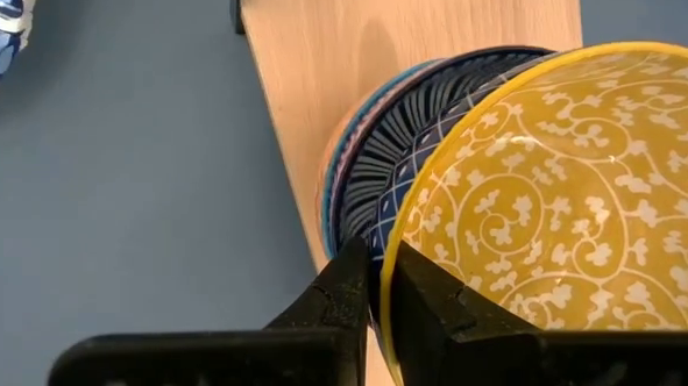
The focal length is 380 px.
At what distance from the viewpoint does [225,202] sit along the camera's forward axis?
22.7cm

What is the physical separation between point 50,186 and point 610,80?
9.80 inches

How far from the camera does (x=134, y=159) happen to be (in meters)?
0.207

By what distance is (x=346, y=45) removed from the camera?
7.43 inches

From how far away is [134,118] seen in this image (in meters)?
0.204

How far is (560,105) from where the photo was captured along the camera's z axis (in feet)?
0.384

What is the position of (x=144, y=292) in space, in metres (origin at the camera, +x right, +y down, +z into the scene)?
(-0.118, 0.059, 0.221)

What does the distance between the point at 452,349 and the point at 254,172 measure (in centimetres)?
19.1

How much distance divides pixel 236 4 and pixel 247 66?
0.044 meters

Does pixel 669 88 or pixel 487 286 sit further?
pixel 487 286

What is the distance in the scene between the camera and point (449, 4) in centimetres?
20.1

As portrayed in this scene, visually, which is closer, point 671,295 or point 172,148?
point 671,295

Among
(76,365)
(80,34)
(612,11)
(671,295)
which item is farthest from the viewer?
(612,11)

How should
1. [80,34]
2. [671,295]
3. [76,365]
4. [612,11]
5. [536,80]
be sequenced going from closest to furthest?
[76,365] < [536,80] < [671,295] < [80,34] < [612,11]

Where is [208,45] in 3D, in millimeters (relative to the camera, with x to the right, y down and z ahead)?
(-76, -82, 209)

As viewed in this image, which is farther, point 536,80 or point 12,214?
point 12,214

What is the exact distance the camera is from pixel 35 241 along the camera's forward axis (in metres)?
0.199

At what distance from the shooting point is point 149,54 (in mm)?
200

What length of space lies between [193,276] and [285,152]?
101 mm

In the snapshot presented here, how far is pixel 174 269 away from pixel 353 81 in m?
0.151

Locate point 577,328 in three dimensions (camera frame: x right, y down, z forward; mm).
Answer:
(88, 51, 141)

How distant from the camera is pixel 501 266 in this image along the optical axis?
143 millimetres

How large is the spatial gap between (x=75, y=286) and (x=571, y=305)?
0.806 ft
